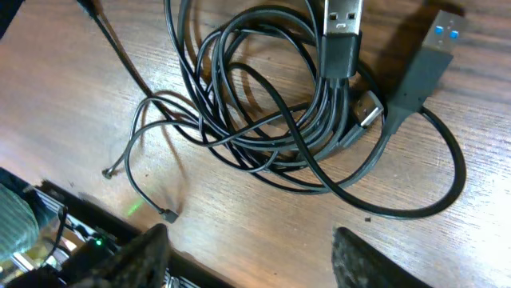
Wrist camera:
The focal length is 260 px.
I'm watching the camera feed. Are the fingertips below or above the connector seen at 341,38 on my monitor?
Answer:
below
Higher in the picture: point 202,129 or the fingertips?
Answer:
point 202,129
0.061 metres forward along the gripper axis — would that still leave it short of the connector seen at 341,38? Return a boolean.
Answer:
false
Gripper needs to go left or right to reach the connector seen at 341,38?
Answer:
right
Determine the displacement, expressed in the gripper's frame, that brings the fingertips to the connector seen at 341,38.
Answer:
0.033 metres to the right, 0.066 metres up, 0.034 metres forward
